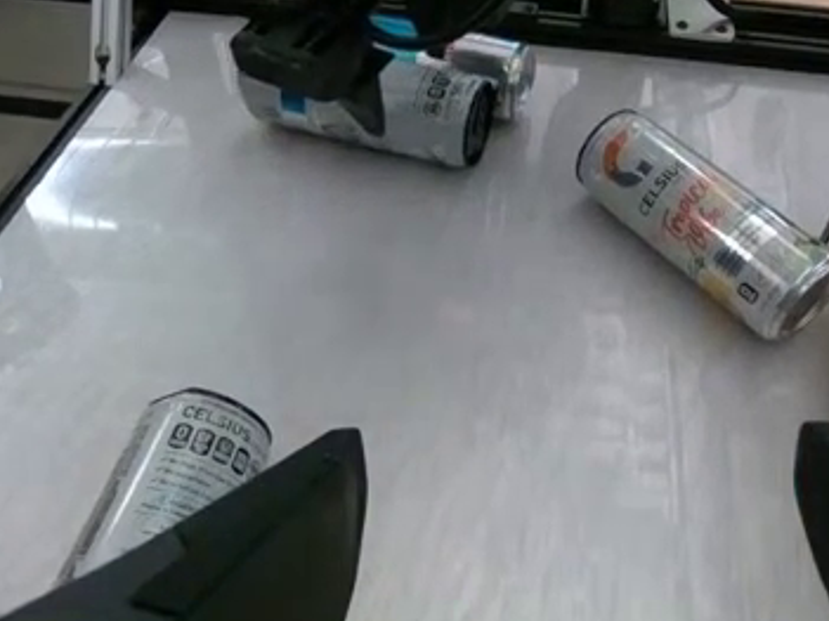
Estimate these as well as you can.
Prompt: Could you check whether the can at <204, 440> is right or left of the gripper in this image?
1. left
2. right
Response: 1

Prompt: With the canned beverage at <764, 270> as the goal, is the required motion of the can at <204, 440> to the left or to the right in the image?
1. left
2. right
Response: 2

Prompt: Along the gripper's pointing axis, does a displacement of 200 mm bring the fingertips beyond the plane level with the canned beverage at <764, 270>?
1. No
2. Yes
Response: 1

Prompt: To get the can at <204, 440> onto the canned beverage at <764, 270>, is the required image direction down or up?
1. down
2. up
Response: 2

Prompt: Will the fingertips stop short of the can at <204, 440> if the gripper is pushed forward 100 mm?
1. Yes
2. No
Response: 1

